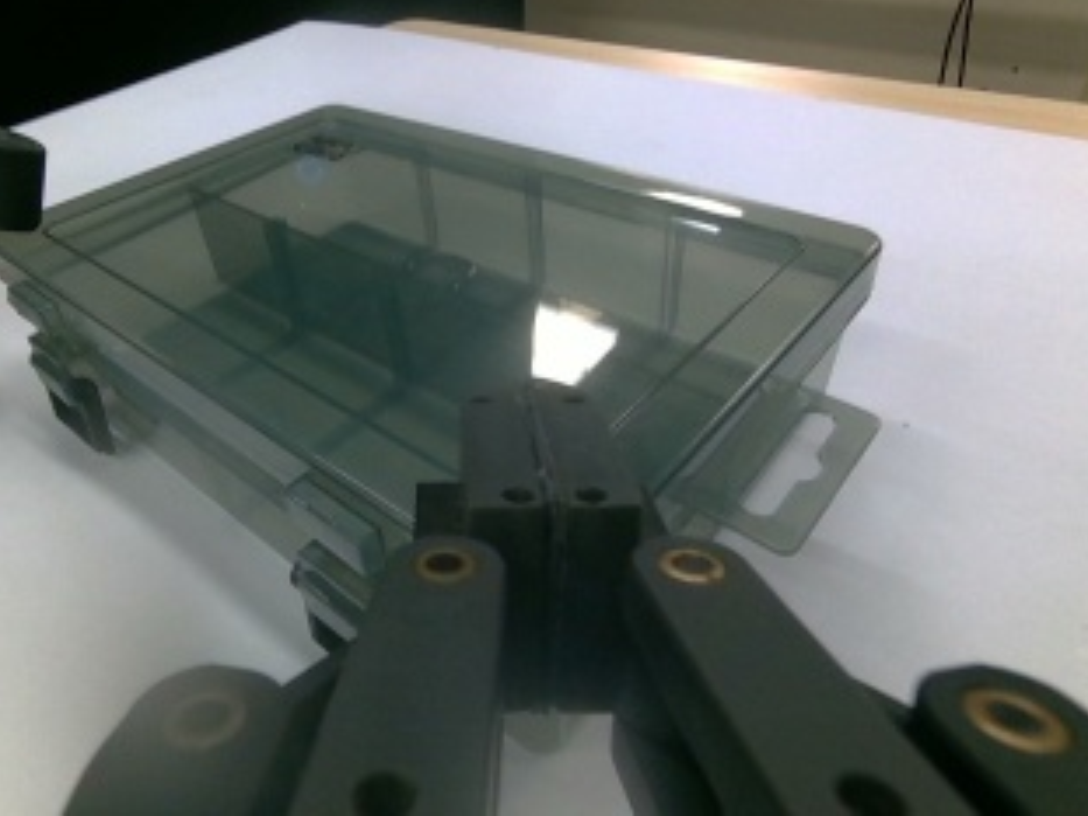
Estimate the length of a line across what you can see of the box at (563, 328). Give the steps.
Actual size ≈ 20.2 cm
Edge pixels: (64, 419), (873, 272)
Size in pixels = √((873 − 64)² + (419 − 272)²) = 822 px
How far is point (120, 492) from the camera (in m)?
0.201
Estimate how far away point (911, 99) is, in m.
0.396
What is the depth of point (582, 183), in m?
0.219
